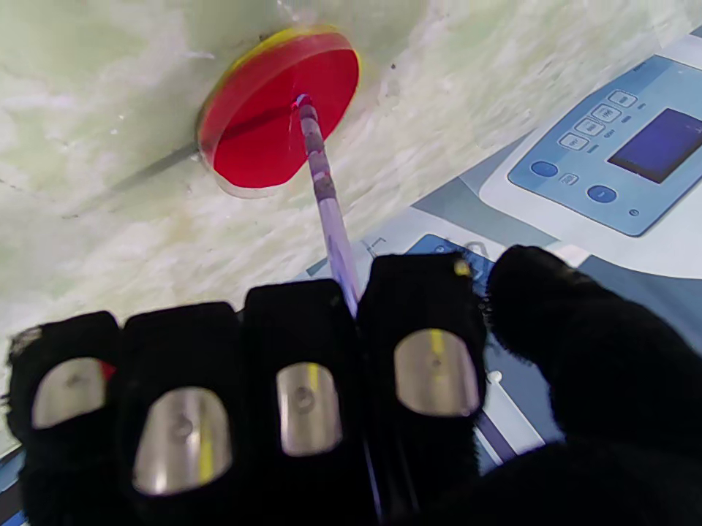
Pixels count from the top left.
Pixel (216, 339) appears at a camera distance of 6.9 centimeters.
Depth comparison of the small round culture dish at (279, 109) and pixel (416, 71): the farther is pixel (416, 71).
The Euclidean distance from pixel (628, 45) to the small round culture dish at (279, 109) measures 45.4 centimeters.
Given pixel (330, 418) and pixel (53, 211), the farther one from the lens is pixel (53, 211).
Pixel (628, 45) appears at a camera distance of 44.5 centimeters.
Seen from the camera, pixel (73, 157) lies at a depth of 12.8 centimeters.
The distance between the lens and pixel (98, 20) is 9.9 centimeters.
